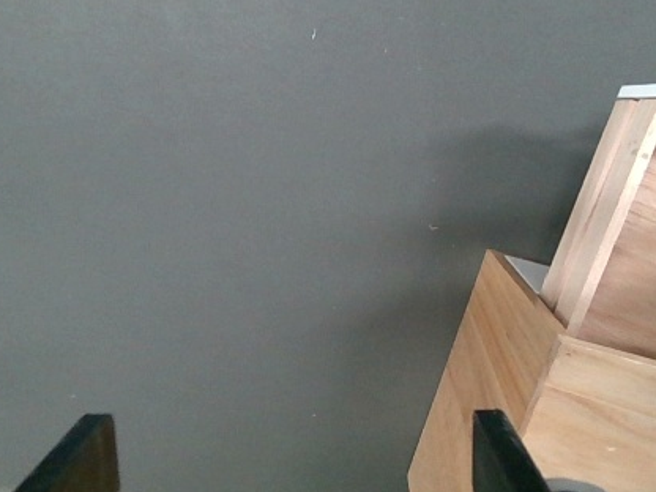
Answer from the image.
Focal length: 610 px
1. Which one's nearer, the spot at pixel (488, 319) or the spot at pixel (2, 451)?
the spot at pixel (488, 319)
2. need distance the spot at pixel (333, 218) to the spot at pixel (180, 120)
approx. 167 mm
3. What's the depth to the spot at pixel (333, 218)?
approx. 578 mm
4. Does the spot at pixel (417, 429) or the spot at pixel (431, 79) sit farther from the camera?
the spot at pixel (417, 429)
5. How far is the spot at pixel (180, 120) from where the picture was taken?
approx. 557 mm
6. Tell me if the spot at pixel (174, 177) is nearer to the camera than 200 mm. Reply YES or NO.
NO
